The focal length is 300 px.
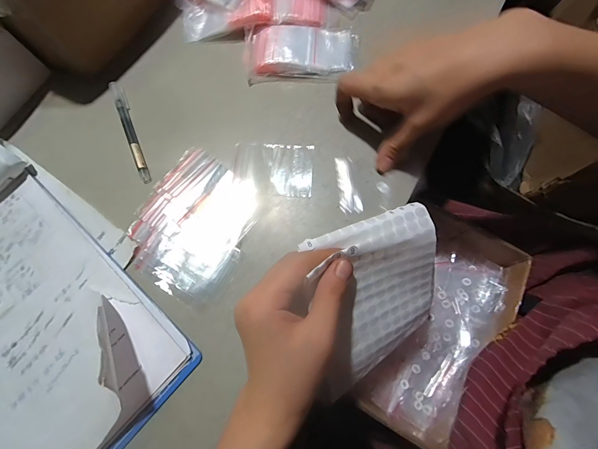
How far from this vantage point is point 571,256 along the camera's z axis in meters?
0.38

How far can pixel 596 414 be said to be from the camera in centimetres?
20.6

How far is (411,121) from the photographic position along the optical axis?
25.8cm

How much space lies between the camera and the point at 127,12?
1.228 ft

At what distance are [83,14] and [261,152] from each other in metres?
0.26

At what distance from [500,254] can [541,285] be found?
0.07 meters

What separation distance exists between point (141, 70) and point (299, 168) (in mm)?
249

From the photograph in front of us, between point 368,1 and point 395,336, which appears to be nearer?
point 395,336

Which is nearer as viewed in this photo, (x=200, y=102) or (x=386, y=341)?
(x=386, y=341)

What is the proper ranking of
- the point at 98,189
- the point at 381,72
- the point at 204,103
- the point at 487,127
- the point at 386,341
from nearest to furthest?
the point at 381,72
the point at 386,341
the point at 98,189
the point at 204,103
the point at 487,127

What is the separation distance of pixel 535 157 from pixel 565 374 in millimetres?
616

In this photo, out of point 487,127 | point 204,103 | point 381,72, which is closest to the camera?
point 381,72

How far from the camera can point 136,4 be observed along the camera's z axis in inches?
14.82

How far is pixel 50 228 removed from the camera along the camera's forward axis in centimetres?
31.7

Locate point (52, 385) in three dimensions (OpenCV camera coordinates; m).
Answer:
(-0.224, 0.146, 0.273)

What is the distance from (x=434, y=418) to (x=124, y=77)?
0.57 metres

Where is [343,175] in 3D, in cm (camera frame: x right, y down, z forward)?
(4.6, -5.1, 31.3)

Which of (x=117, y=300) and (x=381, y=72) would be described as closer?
(x=381, y=72)

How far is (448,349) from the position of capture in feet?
1.24

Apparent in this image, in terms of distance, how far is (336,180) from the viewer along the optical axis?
313 mm

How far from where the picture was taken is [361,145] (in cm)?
32.2

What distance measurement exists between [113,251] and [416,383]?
383 mm

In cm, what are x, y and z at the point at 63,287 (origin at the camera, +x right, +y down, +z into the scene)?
(-23.4, 6.3, 30.1)
